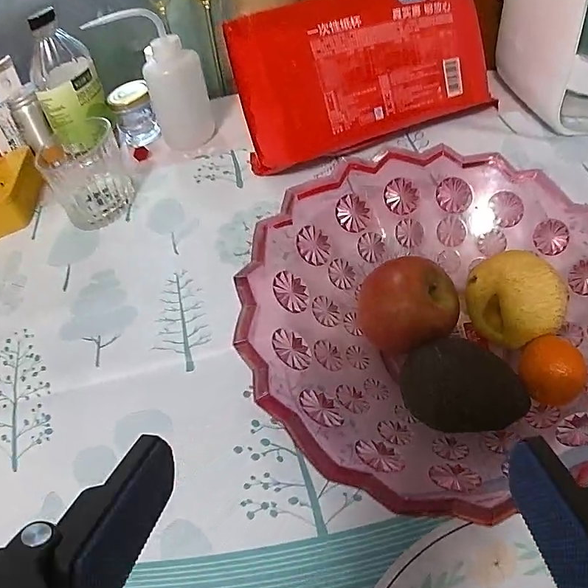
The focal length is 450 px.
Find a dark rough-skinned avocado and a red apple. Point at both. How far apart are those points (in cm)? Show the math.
Dark rough-skinned avocado: pixel (455, 386), depth ≈ 24.4 cm
Red apple: pixel (410, 306), depth ≈ 27.4 cm
Offset in the image plane ≈ 4.9 cm
Depth offset = 27.4 - 24.4 = 3.0 cm
Distance = √(offset in the image plane² + depth offset²) = √(4.9² + 3.0²) = 5.7 cm
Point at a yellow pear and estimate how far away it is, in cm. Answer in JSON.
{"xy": [516, 299], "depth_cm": 26.7}
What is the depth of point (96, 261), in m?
0.378
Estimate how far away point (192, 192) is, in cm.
42.2
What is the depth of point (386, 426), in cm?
26.5
